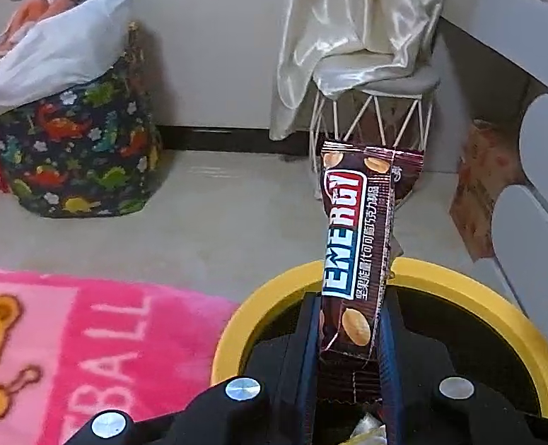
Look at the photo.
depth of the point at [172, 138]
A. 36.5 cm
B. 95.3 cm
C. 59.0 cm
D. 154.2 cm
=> D
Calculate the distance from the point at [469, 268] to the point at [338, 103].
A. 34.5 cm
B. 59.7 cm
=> B
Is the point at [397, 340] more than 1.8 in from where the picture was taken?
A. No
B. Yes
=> B
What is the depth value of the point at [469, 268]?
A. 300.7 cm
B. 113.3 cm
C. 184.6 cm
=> B
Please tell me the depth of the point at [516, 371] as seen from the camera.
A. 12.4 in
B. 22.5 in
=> A
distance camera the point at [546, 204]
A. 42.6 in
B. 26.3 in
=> B
